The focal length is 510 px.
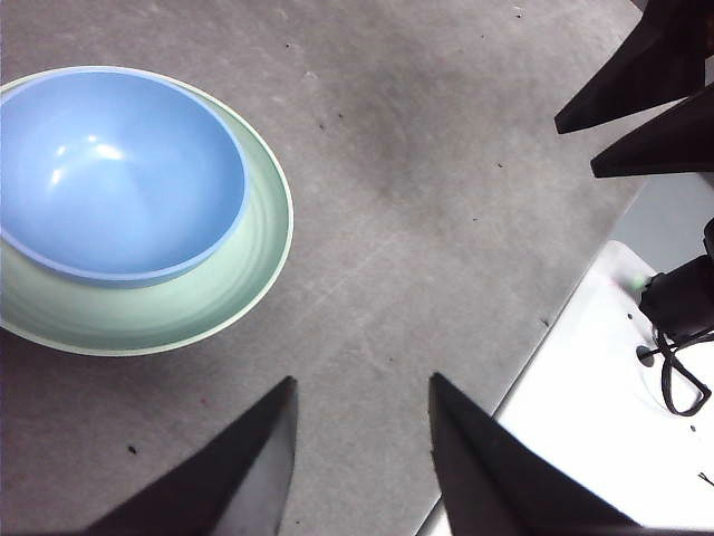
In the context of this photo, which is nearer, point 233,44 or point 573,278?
point 233,44

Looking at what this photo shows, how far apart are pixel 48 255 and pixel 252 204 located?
4.66 inches

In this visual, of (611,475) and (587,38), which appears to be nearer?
(611,475)

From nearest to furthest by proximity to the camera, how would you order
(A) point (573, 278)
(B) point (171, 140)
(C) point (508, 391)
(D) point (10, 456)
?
(D) point (10, 456)
(B) point (171, 140)
(C) point (508, 391)
(A) point (573, 278)

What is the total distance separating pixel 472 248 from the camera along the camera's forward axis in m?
0.431

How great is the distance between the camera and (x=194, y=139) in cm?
31.7

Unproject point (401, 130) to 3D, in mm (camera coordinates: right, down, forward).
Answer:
(32, -125, 458)

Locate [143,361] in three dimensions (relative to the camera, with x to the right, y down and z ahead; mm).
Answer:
(-128, 53, 294)

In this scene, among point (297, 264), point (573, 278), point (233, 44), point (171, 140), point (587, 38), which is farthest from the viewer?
point (587, 38)

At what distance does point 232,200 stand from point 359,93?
0.662 ft

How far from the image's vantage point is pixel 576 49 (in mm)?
653

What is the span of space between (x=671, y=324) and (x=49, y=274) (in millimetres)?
482

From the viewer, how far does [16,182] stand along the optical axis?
0.269 meters

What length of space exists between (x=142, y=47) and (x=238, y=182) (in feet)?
0.548

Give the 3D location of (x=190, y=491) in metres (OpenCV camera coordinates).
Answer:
(-0.026, 0.033, 0.075)

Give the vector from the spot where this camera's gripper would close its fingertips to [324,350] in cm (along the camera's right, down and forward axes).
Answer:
(-2.9, 2.5, 21.6)

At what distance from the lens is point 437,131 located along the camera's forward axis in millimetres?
478

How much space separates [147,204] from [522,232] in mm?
316

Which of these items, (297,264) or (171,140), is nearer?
(171,140)

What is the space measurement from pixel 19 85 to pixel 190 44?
0.160 metres

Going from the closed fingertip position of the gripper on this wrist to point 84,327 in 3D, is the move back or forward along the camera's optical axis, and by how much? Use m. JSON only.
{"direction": "forward", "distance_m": 0.137}

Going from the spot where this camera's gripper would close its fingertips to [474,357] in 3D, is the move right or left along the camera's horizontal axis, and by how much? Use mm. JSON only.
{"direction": "right", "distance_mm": 82}

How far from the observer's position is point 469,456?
3.43 inches

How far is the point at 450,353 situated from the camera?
377mm

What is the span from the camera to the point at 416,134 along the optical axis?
1.524ft

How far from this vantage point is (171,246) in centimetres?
31.2

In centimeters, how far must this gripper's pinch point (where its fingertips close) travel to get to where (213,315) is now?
18.7
